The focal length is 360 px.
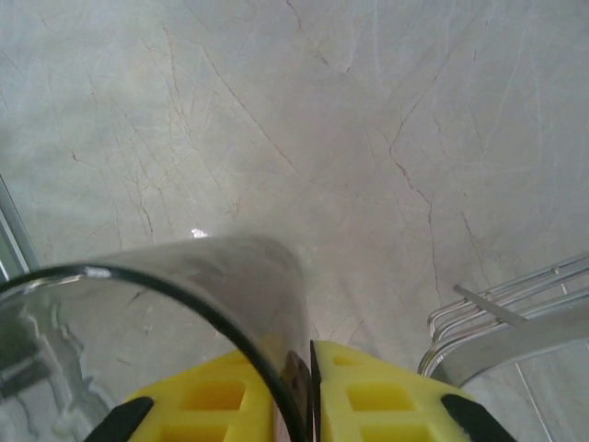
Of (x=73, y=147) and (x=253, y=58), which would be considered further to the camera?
(x=73, y=147)

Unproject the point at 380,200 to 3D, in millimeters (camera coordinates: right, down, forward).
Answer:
(48, -12, 192)

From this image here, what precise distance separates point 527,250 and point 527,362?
59mm

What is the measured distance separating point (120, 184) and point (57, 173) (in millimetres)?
45

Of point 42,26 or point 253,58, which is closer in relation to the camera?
point 253,58

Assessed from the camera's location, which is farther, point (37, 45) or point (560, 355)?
point (37, 45)

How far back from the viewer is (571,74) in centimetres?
17.1

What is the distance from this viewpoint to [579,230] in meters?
0.176

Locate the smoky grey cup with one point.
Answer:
(221, 276)

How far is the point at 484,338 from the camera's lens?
0.186 meters

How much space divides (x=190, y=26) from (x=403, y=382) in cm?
20.9

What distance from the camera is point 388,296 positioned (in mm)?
195

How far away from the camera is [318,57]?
19.1 cm

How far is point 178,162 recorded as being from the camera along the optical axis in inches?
8.28

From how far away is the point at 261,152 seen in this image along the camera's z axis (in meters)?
0.201

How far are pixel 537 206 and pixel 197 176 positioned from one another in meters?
0.180

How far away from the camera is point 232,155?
0.204 meters

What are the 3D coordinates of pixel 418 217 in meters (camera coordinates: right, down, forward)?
(0.067, -0.002, 0.189)
